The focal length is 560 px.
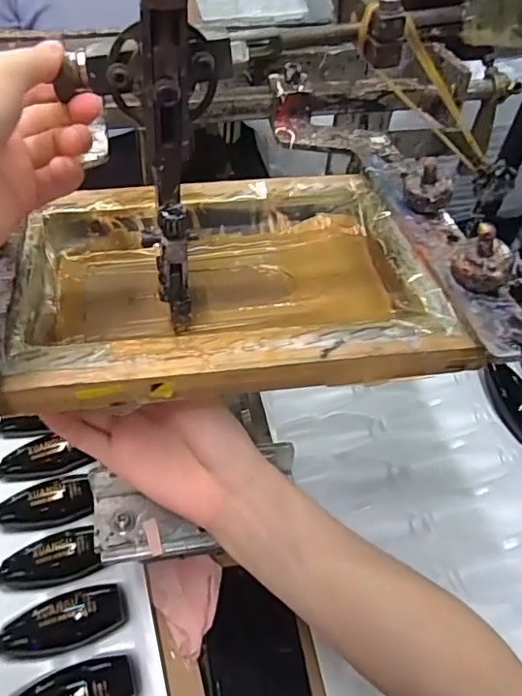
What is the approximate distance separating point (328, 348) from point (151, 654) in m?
0.313

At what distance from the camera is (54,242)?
346 millimetres

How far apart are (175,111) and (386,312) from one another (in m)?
0.165

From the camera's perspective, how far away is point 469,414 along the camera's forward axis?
63.5cm

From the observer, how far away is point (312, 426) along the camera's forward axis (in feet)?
1.959

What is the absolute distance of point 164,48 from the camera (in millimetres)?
230

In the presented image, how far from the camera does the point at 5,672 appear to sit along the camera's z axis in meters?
0.445

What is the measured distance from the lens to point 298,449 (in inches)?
23.03

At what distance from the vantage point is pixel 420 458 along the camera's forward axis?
0.591m

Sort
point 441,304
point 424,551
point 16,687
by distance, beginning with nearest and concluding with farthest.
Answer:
point 441,304 < point 16,687 < point 424,551

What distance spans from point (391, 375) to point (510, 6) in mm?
192

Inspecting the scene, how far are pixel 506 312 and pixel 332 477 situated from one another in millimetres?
309

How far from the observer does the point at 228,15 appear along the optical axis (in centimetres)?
158.1

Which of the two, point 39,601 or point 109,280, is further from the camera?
point 39,601

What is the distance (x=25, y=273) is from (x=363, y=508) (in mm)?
387

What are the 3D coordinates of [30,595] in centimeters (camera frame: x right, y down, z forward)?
(-19.5, 20.6, 48.3)

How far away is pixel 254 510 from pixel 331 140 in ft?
0.879

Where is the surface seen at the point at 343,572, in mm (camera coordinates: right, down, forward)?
(45, 124, 336)

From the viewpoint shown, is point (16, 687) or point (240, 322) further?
point (16, 687)

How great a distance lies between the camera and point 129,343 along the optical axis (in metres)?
0.277

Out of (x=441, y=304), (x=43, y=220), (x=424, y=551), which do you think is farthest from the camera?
(x=424, y=551)

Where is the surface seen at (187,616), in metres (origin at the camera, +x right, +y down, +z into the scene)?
(-0.061, 0.215, 0.477)

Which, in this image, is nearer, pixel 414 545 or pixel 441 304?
pixel 441 304
